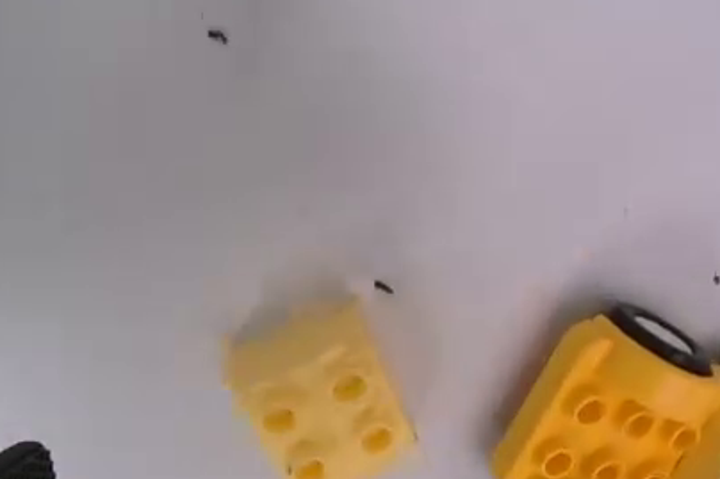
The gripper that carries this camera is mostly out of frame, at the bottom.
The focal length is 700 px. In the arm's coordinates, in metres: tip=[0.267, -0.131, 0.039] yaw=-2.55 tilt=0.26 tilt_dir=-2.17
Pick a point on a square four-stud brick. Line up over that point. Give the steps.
Square four-stud brick: pixel (325, 403)
Going straight down, the gripper lands at: (316, 268)
Error right in the picture ≈ -0.002 m
Error up in the picture ≈ -0.021 m
Picture right, in the arm's axes = (cos(yaw), sin(yaw)) = (cos(-2.55), sin(-2.55)) = (-0.830, -0.558)
Picture up, in the arm's axes = (-sin(yaw), cos(yaw)) = (0.558, -0.830)
Move = error right · picture right + error up · picture up = -0.002 · (-0.830, -0.558) + (-0.021) · (0.558, -0.830) = (-0.010, 0.019) m
Goal = tip + move = (0.267, -0.131) + (-0.010, 0.019) = (0.257, -0.112) m
Distance to move = √((-0.010)² + 0.019²) = 0.021 m
Lined up before moving (within 0.02 m)? 0.021 ≥ 0.02, so no
